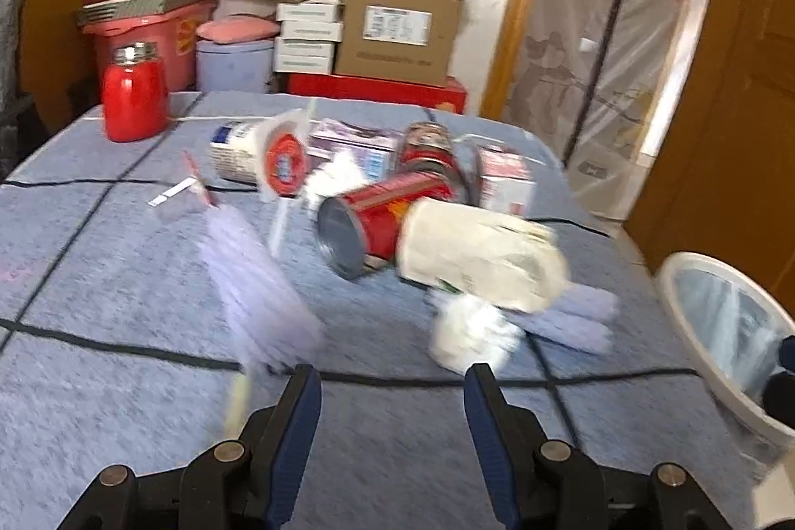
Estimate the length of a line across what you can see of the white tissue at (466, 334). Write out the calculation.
Real size ~ 4.3 cm
Opposite edges: (433, 329), (520, 343)
Apparent size = sqrt((520 - 433)**2 + (343 - 329)**2) = 88 px
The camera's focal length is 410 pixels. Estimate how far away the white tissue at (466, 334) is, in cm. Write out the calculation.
Depth = focal length * real size / apparent size = 410 * 4.3 / 88 = 20.0 cm
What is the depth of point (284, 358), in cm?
17.7
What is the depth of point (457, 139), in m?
0.451
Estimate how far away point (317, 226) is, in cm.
24.7
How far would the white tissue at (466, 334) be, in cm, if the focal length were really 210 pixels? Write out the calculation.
Depth = focal length * real size / apparent size = 210 * 4.3 / 88 = 10.3 cm
